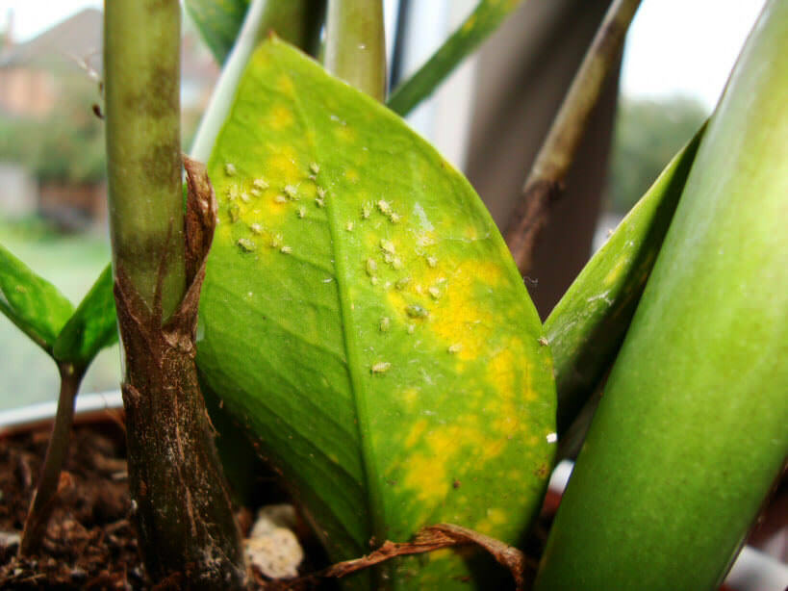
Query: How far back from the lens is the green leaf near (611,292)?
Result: roughly 90 mm
